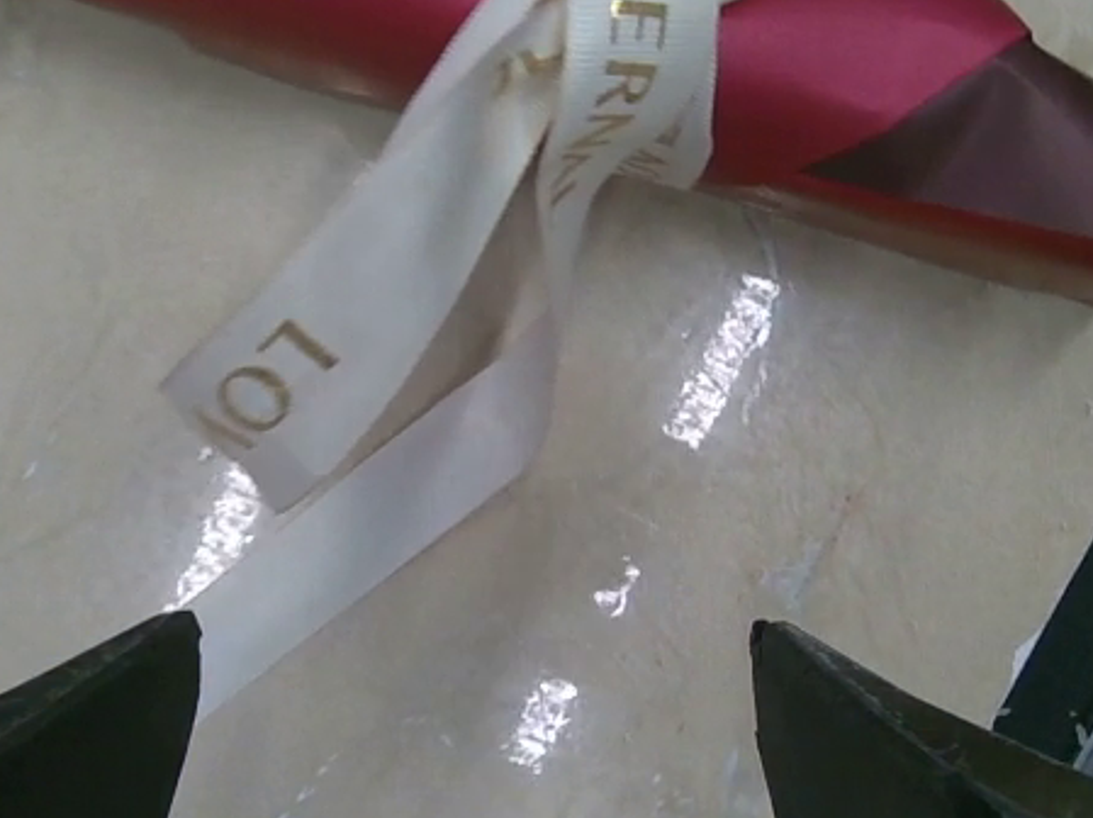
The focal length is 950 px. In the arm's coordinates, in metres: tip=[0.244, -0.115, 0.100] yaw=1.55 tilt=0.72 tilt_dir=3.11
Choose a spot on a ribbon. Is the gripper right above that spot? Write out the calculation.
Ribbon: pixel (583, 62)
Spot straight below the gripper: (481, 538)
Error right in the image ≈ 0.016 m
Error up in the image ≈ 0.087 m
Image right, in the arm's axes = (cos(yaw), sin(yaw)) = (cos(1.55), sin(1.55)) = (0.021, 1.000)
Image up, in the arm's axes = (-sin(yaw), cos(yaw)) = (-1.000, 0.021)
Move = error right × image right + error up × image up = 0.016 × (0.021, 1.000) + 0.087 × (-1.000, 0.021) = (-0.087, 0.018) m
New position = tip + move = (0.244, -0.115) + (-0.087, 0.018) = (0.157, -0.097) m
Length of the move = √((-0.087)² + 0.018²) = 0.089 m
Lined up (within 0.02 m)? 0.089 ≥ 0.02, so no
